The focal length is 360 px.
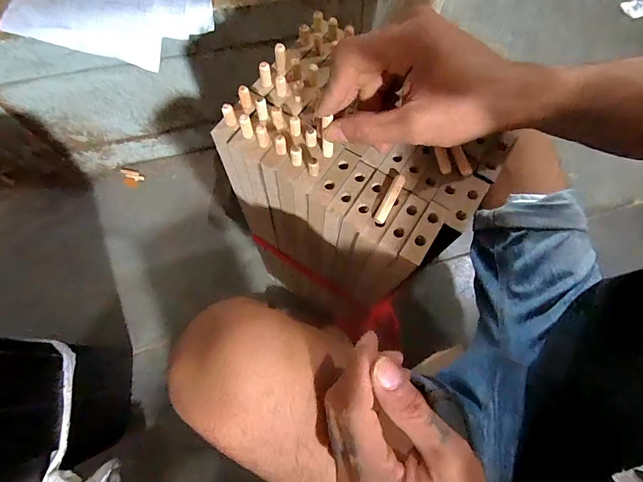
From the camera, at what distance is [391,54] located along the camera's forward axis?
0.204 metres

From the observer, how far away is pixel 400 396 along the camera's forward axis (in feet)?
0.649

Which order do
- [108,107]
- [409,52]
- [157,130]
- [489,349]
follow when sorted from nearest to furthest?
[409,52]
[489,349]
[108,107]
[157,130]

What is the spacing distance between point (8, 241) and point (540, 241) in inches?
38.11

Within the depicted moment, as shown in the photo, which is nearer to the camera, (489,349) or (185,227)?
(489,349)

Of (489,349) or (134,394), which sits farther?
(134,394)

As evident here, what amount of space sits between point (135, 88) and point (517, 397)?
718 millimetres

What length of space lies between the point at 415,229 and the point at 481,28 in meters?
1.179

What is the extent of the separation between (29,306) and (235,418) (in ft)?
2.314

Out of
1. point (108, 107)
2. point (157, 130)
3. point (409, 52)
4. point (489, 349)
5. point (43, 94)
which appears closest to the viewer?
point (409, 52)

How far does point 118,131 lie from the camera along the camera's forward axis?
0.702m

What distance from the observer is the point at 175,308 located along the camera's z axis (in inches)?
27.88

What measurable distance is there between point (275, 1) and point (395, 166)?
415 millimetres

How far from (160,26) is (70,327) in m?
0.550

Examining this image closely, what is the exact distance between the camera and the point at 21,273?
716mm

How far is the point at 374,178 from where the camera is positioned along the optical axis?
0.275 meters

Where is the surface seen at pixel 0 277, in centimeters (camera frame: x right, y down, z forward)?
(-64.0, 7.3, 71.6)

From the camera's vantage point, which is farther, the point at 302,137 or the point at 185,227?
the point at 185,227

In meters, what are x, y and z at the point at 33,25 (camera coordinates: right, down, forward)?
(-0.387, -0.290, 0.484)

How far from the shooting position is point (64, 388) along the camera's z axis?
42.0 centimetres

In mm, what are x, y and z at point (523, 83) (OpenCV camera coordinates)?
(123, -96, 224)

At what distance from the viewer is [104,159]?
76.2cm

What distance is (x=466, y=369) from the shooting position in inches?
19.11
